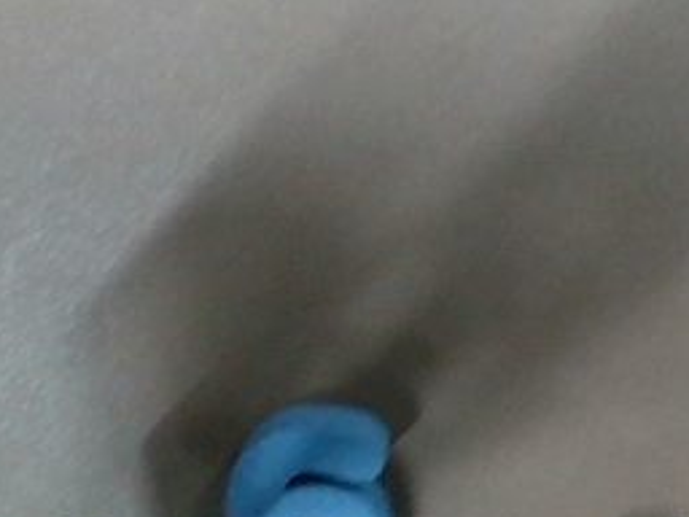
The distance from the camera to the surface at (243, 44) is 145 millimetres.
The surface at (84, 168) is at a depth of 153 millimetres.
The surface at (12, 219) has a depth from the camera of 156 millimetres.
The vector from the surface at (12, 219) to the surface at (243, 44) has a length of 43 millimetres.
The depth at the surface at (230, 95) is 147 millimetres.
The depth at the surface at (413, 286) is 153 millimetres.
